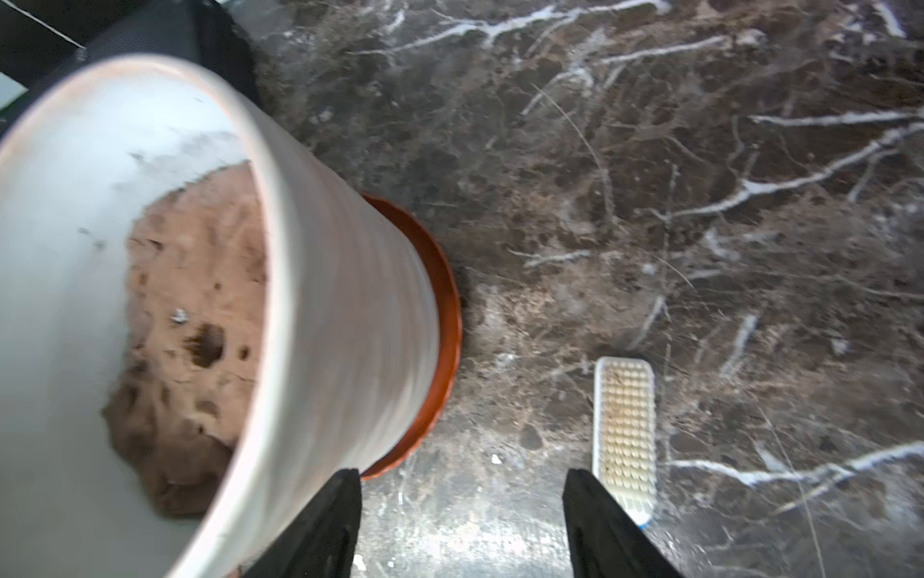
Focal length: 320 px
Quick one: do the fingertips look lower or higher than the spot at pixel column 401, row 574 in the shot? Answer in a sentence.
In the shot, the fingertips appear higher than the spot at pixel column 401, row 574.
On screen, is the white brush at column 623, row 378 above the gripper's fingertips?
Yes.
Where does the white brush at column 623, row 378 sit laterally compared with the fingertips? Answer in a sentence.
The left/right gap between the gripper fingers and the white brush measures 10.6 cm to the right.
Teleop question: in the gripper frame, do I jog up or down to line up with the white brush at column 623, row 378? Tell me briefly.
Go down.
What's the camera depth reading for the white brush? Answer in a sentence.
From where the picture was taken, the white brush is about 20.9 cm away.
